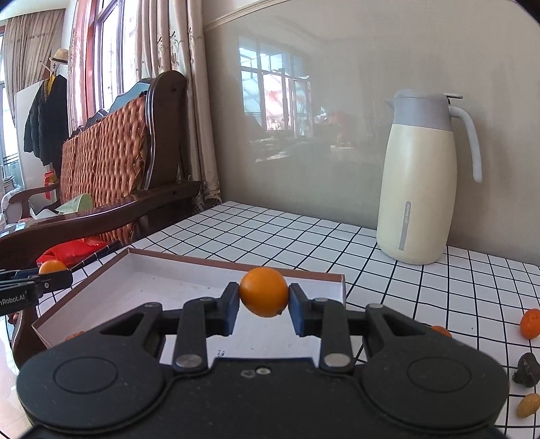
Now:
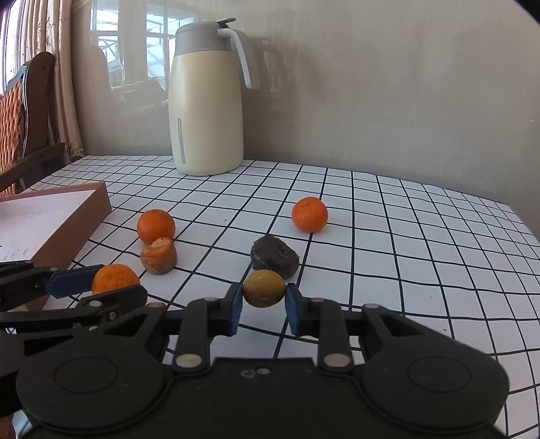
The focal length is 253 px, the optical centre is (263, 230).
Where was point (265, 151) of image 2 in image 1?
[453, 234]
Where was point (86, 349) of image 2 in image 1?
on the gripper
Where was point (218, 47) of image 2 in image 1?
[447, 126]
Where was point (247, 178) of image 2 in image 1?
[458, 271]
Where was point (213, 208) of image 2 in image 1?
[453, 313]
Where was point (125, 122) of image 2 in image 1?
[287, 173]
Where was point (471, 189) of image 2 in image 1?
out of view
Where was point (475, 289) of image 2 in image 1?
out of view
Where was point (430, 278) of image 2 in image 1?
out of view
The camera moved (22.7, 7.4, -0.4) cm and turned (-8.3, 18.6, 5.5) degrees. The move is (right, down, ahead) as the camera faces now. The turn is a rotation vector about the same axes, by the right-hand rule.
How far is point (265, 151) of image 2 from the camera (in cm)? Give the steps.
Match in image 1: (453, 234)
Lens distortion: too large to triangulate
Depth ≈ 50.6 cm
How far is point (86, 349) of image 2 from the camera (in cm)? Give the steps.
Match in image 1: it moves with the camera, so can't triangulate
Depth ≈ 5.1 cm
